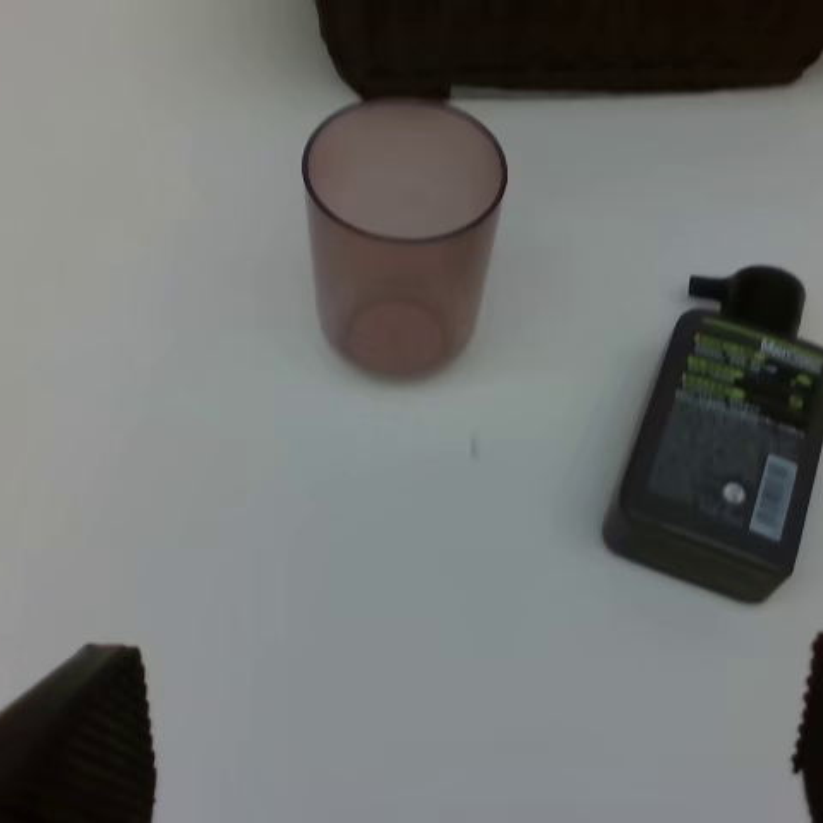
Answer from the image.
(1) Tell me which of the dark brown basket at (391, 47) and the cup at (407, 175) sits nearer to the lens.
(A) the cup
(B) the dark brown basket
Solution: A
(2) From the image, estimate how long the cup at (407, 175) really is.
(A) 0.11 m
(B) 0.04 m
(C) 0.07 m
Solution: A
(3) Ignore everything else; how wide is the cup at (407, 175)?
(A) 0.06 m
(B) 0.03 m
Solution: A
(4) The cup at (407, 175) to the dark brown basket at (391, 47), how far?
(A) 0.41 m
(B) 0.21 m
(C) 0.11 m
Solution: C
